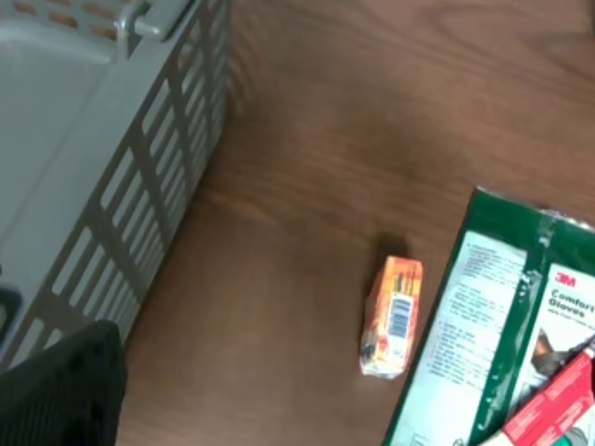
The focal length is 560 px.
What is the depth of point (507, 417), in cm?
38.7
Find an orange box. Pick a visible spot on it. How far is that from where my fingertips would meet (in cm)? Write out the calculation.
Where the fingertips would meet: at (348, 353), depth ≈ 9.5 cm
Orange box: at (395, 293), depth ≈ 38.2 cm
Forward = object depth − fingertip depth = 38.2 − 9.5 = 28.7 cm
Right of the fingertips ≈ 2.9 cm
Down from the fingertips ≈ 6.0 cm
Distance = √(forward² + right² + down²) = √(28.7² + 2.9² + 6.0²) = 29.5 cm
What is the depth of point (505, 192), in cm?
48.7
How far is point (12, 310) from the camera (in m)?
0.15
